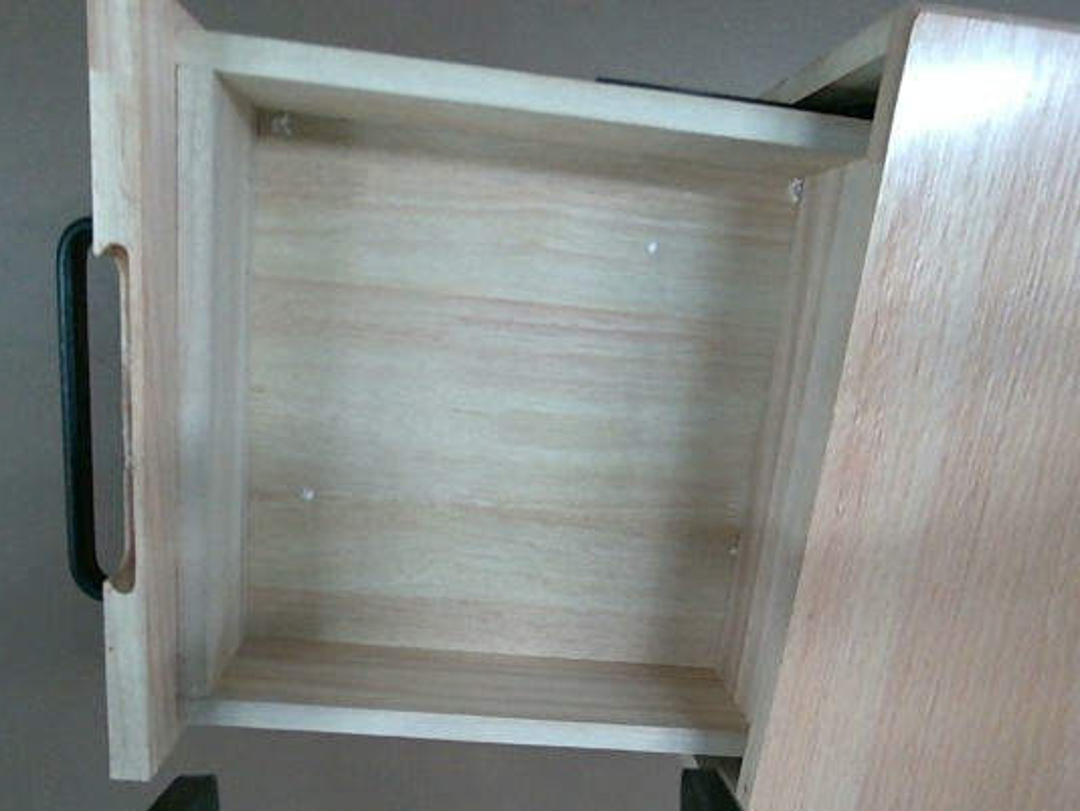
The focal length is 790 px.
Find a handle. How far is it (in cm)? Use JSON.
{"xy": [73, 247], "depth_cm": 31.5}
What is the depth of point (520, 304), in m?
0.382
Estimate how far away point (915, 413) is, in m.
0.287
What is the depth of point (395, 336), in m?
0.383
